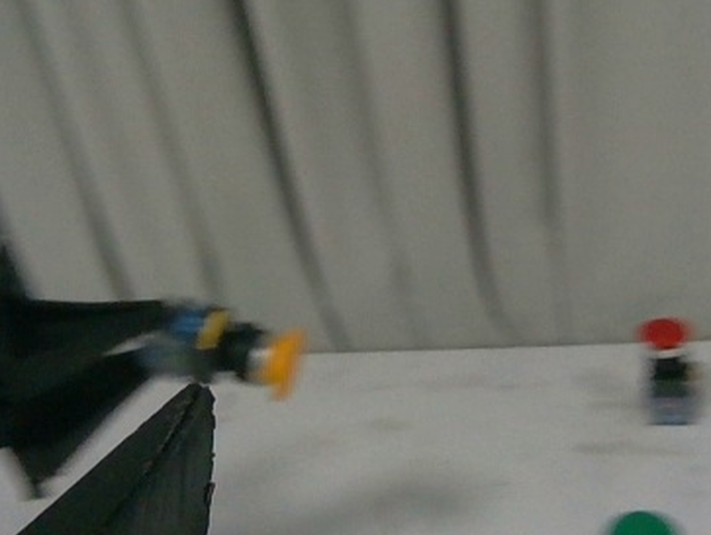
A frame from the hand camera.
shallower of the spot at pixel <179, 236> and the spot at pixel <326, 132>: spot at pixel <326, 132>
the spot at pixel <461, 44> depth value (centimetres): 59
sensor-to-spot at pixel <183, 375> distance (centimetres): 36
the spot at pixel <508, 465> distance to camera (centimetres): 57
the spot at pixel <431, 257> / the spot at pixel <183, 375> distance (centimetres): 36
